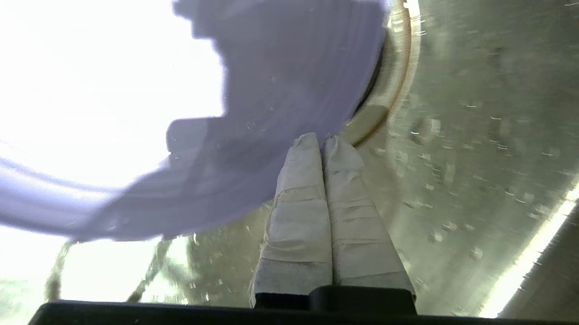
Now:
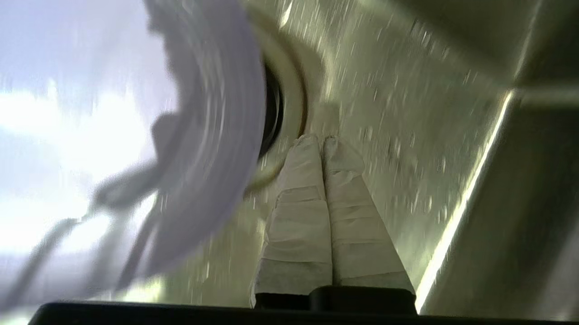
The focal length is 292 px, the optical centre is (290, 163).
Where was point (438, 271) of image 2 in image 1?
[526, 271]
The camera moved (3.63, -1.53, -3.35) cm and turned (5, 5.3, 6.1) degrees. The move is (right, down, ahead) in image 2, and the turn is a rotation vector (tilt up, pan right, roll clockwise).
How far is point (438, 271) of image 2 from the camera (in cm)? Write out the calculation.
Same point in image 1: (526, 271)
Lens distortion: small
With the camera's turn undone = (526, 271) rotated by (-5, -5.3, -6.1) degrees = (502, 269)
Parallax in x = 502 - 438 = 64 px
Pixels from centre = 502 - 290 = 212 px
Depth = (focal length × move right - pixels from centre × move ahead) / parallax = (292 × 3.63 - 212 × (-3.35)) / 64 = (1059.96 - (-710.2)) / 64 = 1770.16 / 64 = 27.7 cm
